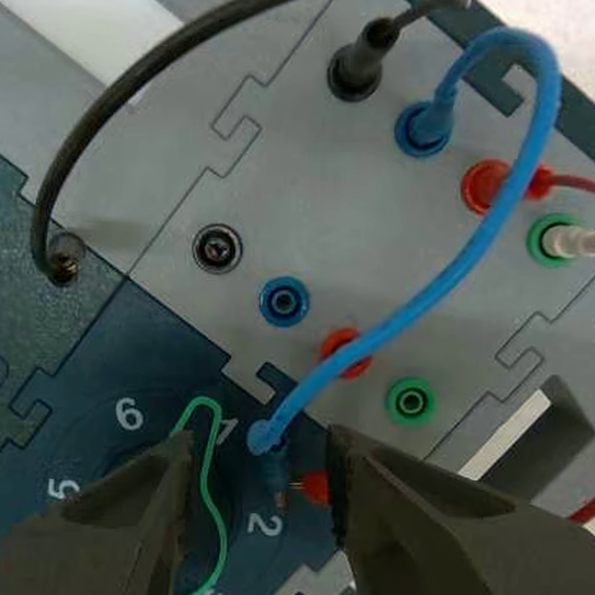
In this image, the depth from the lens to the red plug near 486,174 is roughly 155 mm.
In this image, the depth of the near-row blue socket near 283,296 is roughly 168 mm.
